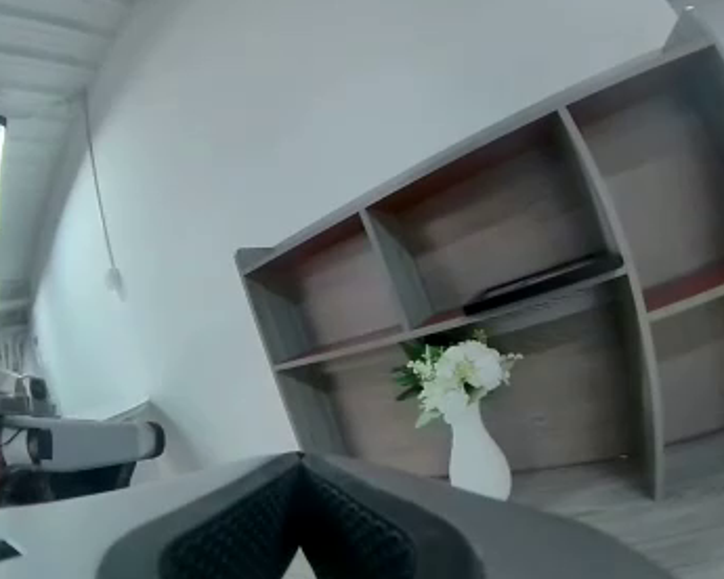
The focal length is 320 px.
1. If I drew a straight line from the point at x=158, y=292 to the point at x=408, y=418, how long would it be? Use centimeters. Reply in plain English.
Close to 99.6 centimeters.
2. How far does the camera sit from the point at x=64, y=393? Use centimeters. Reply in plain English.
Maybe 233.7 centimeters.
3. Depth estimate for the point at x=246, y=307, please. Use centimeters. Reply in plain English.
I'd estimate 83.3 centimeters.
4. In terms of distance to the camera, which is greater: the point at x=278, y=296 or the point at x=158, y=292? Reply in plain English.
The point at x=158, y=292, it's more distant.
